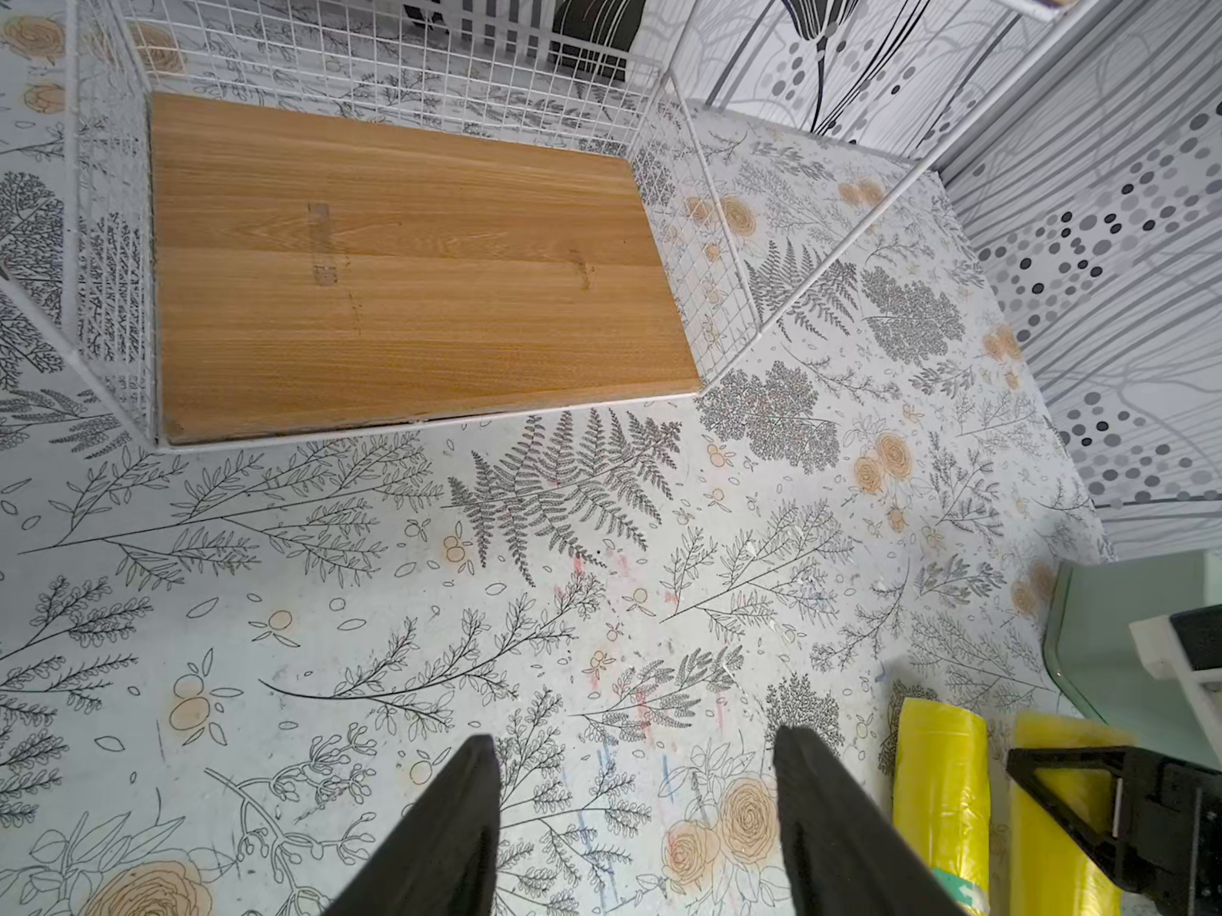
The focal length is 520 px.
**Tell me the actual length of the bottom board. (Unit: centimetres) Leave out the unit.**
28.6

